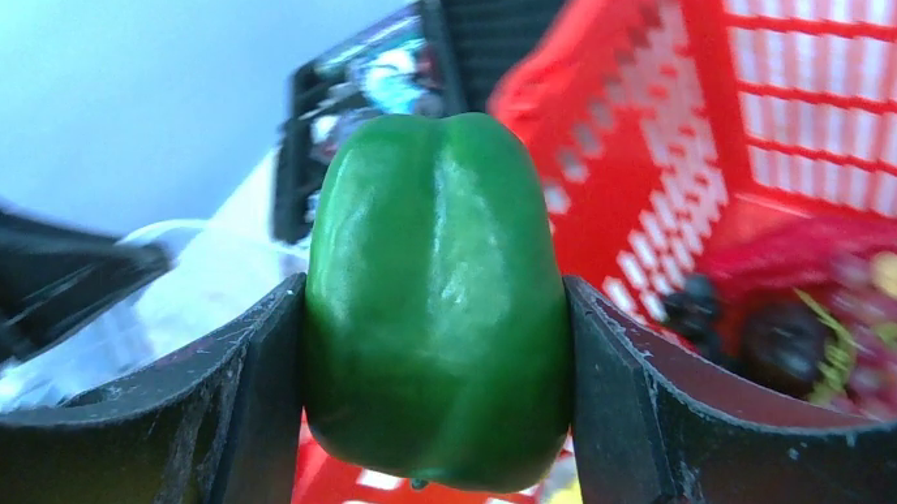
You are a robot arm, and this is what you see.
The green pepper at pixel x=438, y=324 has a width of 5.6 centimetres.
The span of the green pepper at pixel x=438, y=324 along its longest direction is 8.0 centimetres.
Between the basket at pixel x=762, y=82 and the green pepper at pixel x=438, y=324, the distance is 30.0 centimetres.
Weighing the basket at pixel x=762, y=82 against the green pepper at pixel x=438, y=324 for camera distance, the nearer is the green pepper.
